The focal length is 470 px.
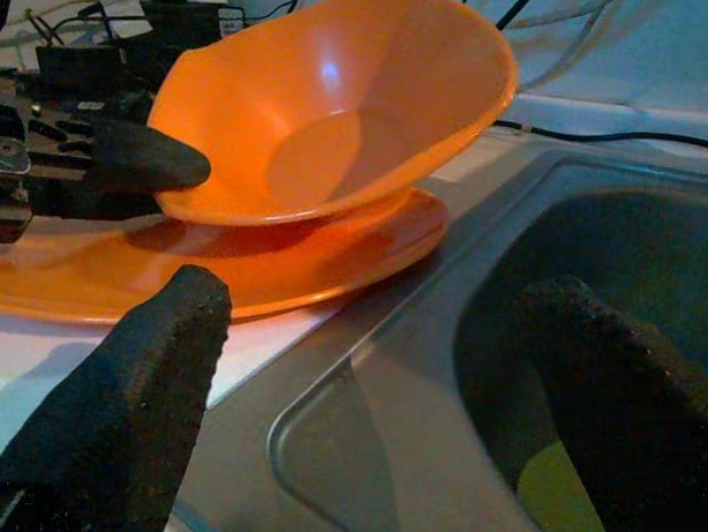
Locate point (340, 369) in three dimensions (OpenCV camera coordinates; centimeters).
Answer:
(-0.5, 3.8, 16.7)

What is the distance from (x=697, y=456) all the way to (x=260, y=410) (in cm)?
11.8

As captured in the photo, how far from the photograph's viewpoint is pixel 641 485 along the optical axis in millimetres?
69

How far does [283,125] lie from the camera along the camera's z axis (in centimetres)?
31.3

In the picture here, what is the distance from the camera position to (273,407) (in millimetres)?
150

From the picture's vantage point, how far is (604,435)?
0.251ft

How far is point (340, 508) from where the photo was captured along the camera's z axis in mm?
119

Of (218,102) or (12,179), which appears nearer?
(12,179)

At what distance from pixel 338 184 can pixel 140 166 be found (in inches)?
4.30

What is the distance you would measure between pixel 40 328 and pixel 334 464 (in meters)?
0.141

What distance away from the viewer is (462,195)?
0.325 m

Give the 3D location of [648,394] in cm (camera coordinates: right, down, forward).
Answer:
(4.3, 1.9, 6.8)

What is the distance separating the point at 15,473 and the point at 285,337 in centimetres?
13.4

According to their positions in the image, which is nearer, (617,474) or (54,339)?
(617,474)

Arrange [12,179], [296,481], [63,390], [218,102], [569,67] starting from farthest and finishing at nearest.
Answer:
[569,67] > [218,102] > [12,179] > [296,481] > [63,390]

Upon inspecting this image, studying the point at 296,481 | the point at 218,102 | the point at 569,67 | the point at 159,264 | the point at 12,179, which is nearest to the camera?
the point at 296,481

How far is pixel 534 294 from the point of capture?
0.095 meters

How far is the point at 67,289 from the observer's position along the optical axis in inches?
7.89

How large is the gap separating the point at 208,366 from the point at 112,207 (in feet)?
0.625

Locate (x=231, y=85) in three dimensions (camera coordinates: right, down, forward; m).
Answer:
(-0.082, -0.119, 0.302)

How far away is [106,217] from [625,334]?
24.4 cm

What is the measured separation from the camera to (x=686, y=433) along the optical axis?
63 mm

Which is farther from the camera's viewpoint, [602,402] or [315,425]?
[315,425]
